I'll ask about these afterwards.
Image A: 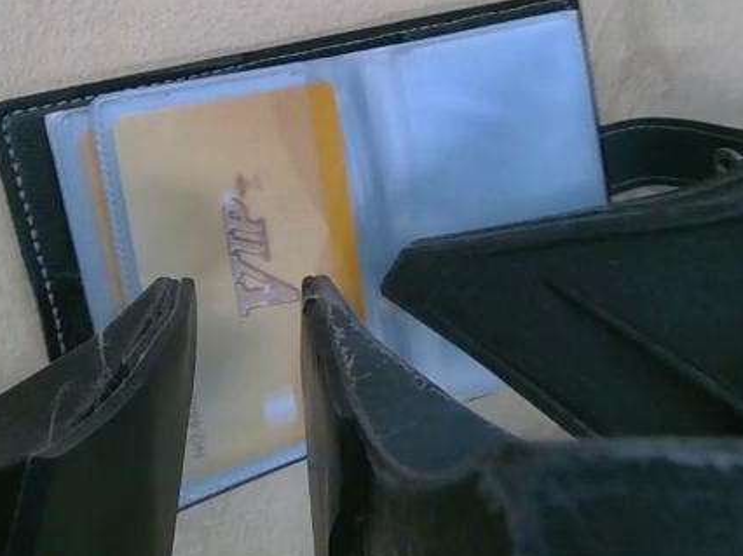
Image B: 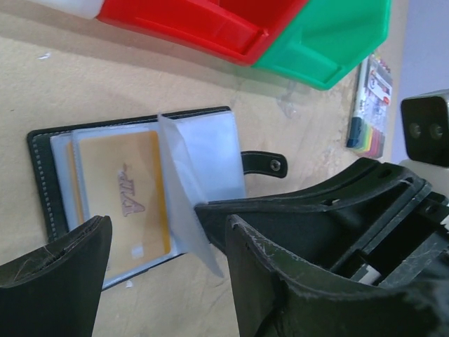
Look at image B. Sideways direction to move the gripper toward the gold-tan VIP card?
Left.

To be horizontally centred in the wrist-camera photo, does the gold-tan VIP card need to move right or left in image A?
Right.

